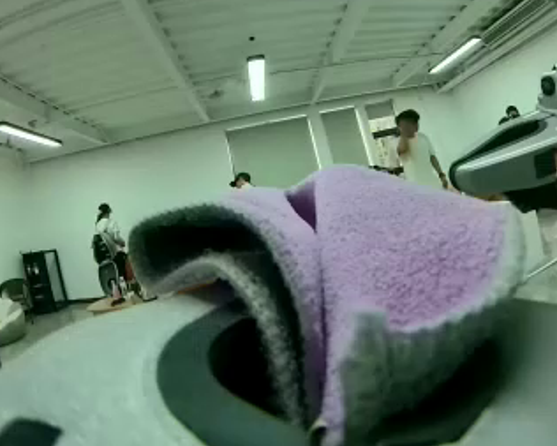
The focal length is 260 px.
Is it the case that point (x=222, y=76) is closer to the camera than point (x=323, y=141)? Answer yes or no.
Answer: Yes.
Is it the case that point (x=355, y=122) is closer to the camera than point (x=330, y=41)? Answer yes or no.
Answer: No.
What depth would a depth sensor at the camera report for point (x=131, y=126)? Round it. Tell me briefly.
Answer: Its depth is about 423cm.
